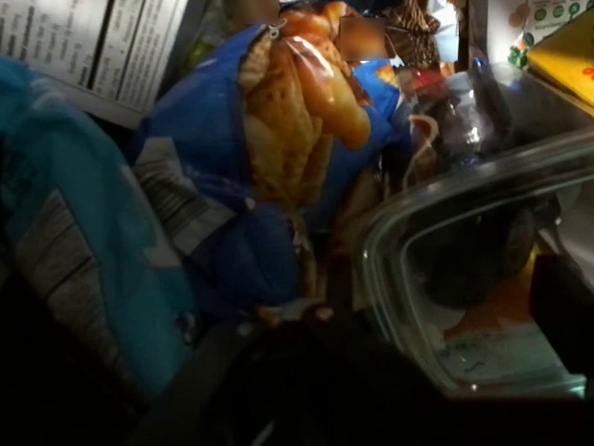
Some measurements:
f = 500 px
- How far does the blue snack bag at (205,130) lie from the point of view of this shot?
- Around 18.3 centimeters.
- Need depth of pixel (435,86) from the camera.
- Around 25.5 centimeters.
- Which is further off, pixel (435,302) or pixel (421,56)?
- Pixel (421,56).
- Quick one: depth of pixel (499,332)?
- Around 21.5 centimeters.
- Verify: pixel (373,197) has smaller depth from the camera than pixel (181,352). (yes/no)
- No.
